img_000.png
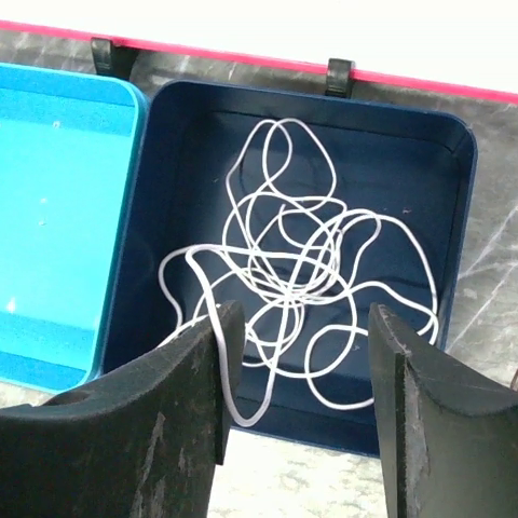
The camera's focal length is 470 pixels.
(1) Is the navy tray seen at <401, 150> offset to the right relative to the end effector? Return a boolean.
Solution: true
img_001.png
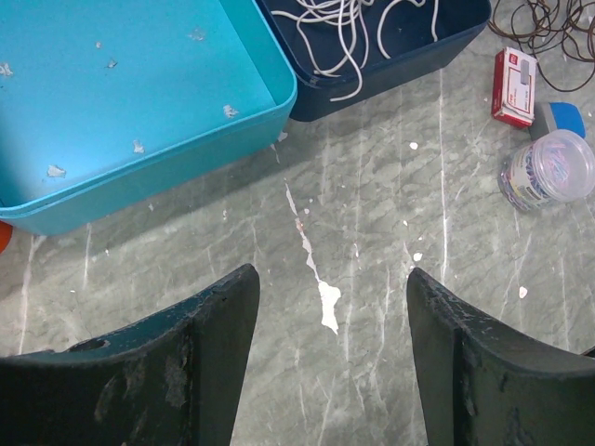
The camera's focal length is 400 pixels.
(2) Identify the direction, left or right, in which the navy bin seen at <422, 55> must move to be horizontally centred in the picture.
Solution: left
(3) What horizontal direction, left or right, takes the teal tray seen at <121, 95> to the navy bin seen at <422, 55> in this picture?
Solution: right
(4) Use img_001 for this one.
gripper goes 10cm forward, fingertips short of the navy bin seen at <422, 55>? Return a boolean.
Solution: true
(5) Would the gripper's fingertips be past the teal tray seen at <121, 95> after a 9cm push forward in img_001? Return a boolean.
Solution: false
